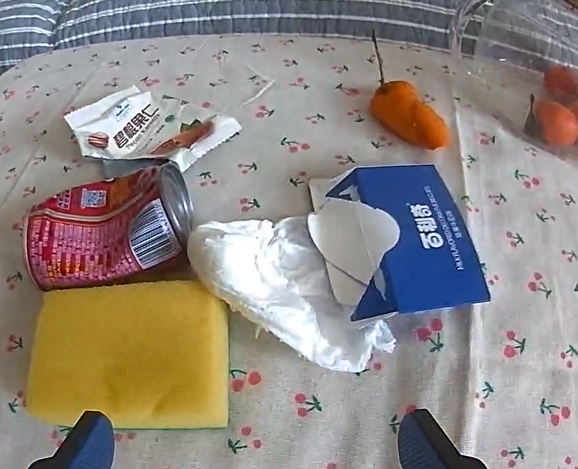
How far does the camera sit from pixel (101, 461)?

About 8.7 centimeters.

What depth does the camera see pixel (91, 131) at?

About 24.3 centimeters.

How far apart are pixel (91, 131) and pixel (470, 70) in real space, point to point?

About 30.1 centimeters.

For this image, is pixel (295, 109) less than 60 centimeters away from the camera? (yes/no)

Yes.

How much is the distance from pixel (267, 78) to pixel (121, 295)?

About 20.9 centimeters.

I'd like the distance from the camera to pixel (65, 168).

About 26.4 centimeters.

